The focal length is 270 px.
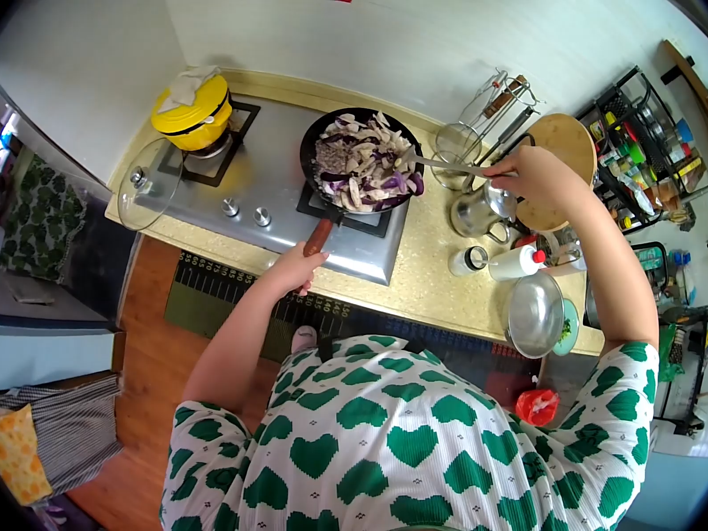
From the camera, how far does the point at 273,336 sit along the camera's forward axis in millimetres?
1390

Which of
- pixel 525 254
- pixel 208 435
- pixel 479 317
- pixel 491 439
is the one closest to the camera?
pixel 491 439

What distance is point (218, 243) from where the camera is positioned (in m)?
0.621

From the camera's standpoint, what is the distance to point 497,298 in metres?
0.711

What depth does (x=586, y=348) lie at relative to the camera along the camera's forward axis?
2.409 feet

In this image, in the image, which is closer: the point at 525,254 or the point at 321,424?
the point at 321,424

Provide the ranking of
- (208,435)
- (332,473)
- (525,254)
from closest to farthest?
(332,473)
(208,435)
(525,254)

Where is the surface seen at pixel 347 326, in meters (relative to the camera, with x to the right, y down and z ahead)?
(-0.034, 0.332, 1.469)

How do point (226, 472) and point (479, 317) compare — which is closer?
point (226, 472)

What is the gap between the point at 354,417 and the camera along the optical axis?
0.241m

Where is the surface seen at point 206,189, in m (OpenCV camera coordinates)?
(-0.408, -0.204, 0.657)

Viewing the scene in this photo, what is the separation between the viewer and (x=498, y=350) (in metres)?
1.556

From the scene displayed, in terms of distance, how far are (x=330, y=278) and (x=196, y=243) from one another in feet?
1.169

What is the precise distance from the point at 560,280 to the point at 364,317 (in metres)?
1.013

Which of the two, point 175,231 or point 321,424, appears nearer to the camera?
point 321,424

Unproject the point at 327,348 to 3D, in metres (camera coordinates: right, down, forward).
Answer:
(-0.046, 0.145, 0.462)

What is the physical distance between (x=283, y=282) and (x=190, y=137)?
431 millimetres

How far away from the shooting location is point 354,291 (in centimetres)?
65.8

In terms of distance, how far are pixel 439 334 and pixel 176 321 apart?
1.515m

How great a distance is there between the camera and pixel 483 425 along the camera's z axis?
8.74 inches

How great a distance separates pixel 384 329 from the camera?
1.505m

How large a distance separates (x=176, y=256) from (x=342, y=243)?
123.9 cm

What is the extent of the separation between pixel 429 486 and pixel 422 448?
1.71 inches
